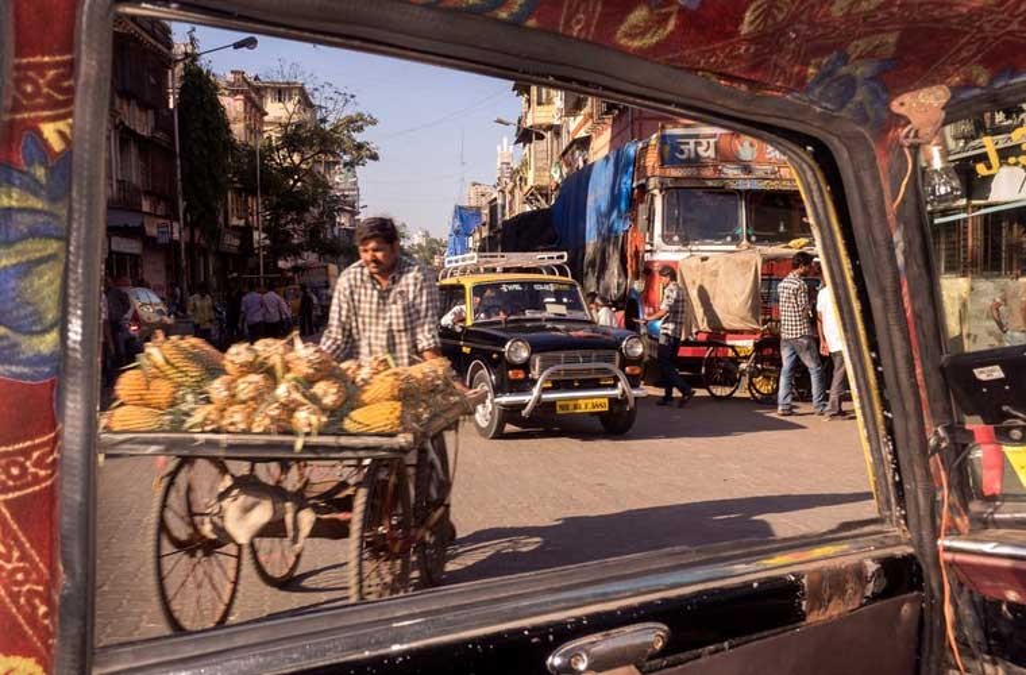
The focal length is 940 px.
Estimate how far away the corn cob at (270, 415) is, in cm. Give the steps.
Edges: (253, 417), (290, 417)
Real size ≈ 11.1 cm
Size in the image = 290 − 253 = 37 px
Depth = focal length × real size / size in the image = 940 × 11.1 / 37 = 282.0 cm
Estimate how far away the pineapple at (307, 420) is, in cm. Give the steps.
Edges: (290, 420), (328, 420)
Real size ≈ 11.4 cm
Size in the image = 328 − 290 = 38 px
Depth = focal length × real size / size in the image = 940 × 11.4 / 38 = 282.0 cm
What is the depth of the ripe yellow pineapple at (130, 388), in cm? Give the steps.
Edges: (130, 368), (130, 404)
Real size ≈ 9.8 cm
Size in the image = 404 − 368 = 36 px
Depth = focal length × real size / size in the image = 940 × 9.8 / 36 = 255.9 cm
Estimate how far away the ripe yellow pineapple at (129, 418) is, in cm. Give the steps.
Edges: (102, 420), (164, 419)
Real size ≈ 16.4 cm
Size in the image = √((164 − 102)² + (420 − 419)²) = 62 px
Depth = focal length × real size / size in the image = 940 × 16.4 / 62 = 248.6 cm
